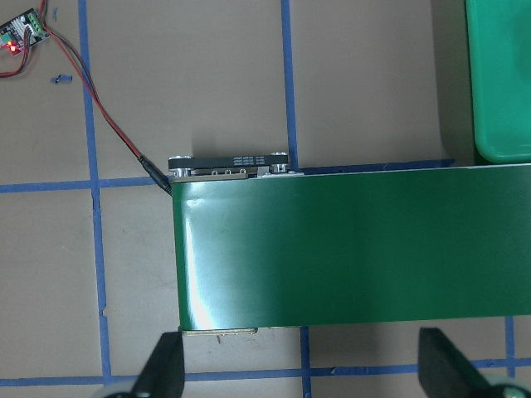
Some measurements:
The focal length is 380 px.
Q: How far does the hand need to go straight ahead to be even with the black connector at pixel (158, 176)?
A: Still 29.8 cm.
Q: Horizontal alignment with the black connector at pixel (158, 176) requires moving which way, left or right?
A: Should be left.
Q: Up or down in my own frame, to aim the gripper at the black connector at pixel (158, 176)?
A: Move up.
